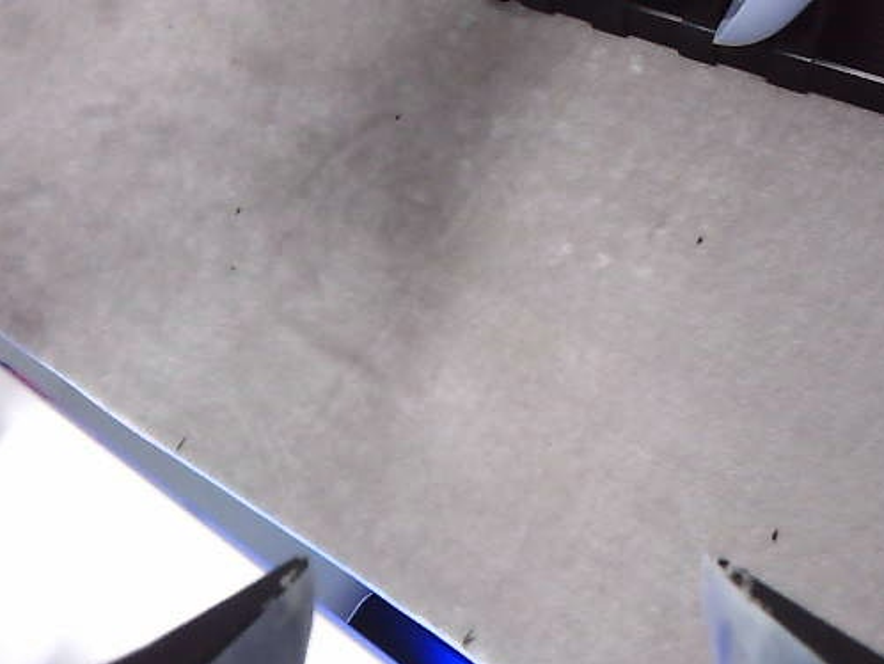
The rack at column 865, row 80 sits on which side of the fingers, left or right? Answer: right
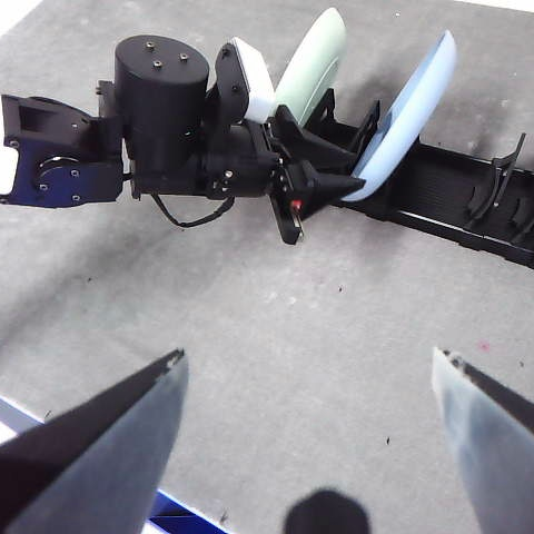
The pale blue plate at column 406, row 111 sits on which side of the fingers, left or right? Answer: right
